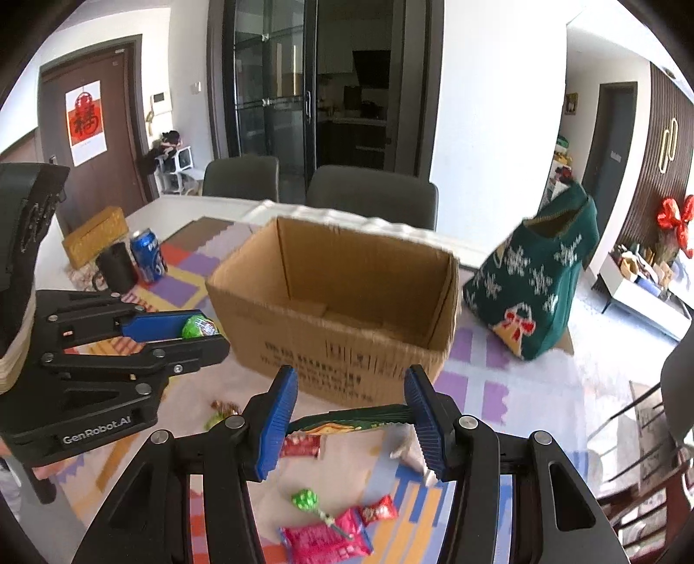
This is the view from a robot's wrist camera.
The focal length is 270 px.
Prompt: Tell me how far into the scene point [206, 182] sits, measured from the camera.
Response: Roughly 908 mm from the viewpoint.

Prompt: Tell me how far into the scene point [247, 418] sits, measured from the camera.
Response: Roughly 76 mm from the viewpoint.

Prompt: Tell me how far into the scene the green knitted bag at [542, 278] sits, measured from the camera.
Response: Roughly 287 mm from the viewpoint.

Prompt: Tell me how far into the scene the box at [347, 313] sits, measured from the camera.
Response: Roughly 401 mm from the viewpoint.

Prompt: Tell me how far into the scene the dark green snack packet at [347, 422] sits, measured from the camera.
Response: Roughly 96 mm from the viewpoint.

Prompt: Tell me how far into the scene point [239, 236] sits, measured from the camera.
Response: Roughly 608 mm from the viewpoint.

